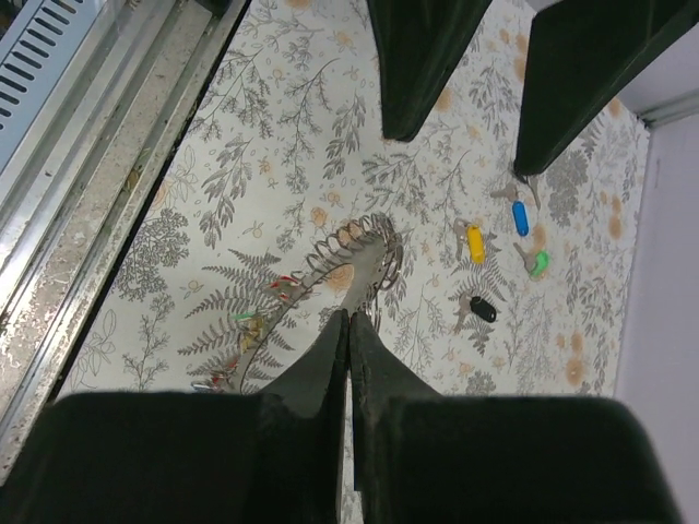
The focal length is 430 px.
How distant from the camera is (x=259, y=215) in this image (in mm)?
395

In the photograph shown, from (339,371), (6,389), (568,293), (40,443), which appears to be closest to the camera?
(40,443)

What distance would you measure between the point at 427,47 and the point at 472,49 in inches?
19.79

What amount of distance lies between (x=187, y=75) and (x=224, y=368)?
0.844ft

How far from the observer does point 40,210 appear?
0.31m

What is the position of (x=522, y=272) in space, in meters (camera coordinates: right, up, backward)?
(0.228, -0.007, -0.574)

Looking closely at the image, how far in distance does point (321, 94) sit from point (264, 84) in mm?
61

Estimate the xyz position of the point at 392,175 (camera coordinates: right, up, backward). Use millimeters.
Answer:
(44, 102, -476)

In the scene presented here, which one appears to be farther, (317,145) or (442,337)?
(442,337)

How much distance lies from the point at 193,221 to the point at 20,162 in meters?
0.13

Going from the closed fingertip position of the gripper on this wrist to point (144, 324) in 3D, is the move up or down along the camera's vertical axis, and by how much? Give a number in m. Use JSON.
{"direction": "down", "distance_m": 0.028}

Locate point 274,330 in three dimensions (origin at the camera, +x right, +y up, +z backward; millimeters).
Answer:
(-72, -58, -394)

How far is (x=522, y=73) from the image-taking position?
2.002 ft

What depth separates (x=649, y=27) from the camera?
5.88 inches

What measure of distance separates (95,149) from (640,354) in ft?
2.58

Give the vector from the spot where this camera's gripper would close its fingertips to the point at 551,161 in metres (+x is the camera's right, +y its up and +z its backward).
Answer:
(0.085, 0.064, -0.032)

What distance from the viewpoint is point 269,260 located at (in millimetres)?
396

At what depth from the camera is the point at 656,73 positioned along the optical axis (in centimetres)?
75.3

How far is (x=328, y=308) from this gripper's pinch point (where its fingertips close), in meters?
0.28

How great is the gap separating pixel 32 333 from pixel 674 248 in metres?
0.87

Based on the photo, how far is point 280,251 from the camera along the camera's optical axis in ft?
1.32

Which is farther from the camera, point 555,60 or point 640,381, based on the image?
point 640,381

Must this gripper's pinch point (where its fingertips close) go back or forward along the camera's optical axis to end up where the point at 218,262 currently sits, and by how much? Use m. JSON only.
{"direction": "forward", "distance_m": 0.224}

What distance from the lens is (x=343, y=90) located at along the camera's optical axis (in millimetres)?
453

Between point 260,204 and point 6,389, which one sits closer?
point 6,389

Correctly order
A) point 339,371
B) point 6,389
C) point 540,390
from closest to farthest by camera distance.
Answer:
point 339,371, point 6,389, point 540,390

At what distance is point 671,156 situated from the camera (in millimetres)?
775
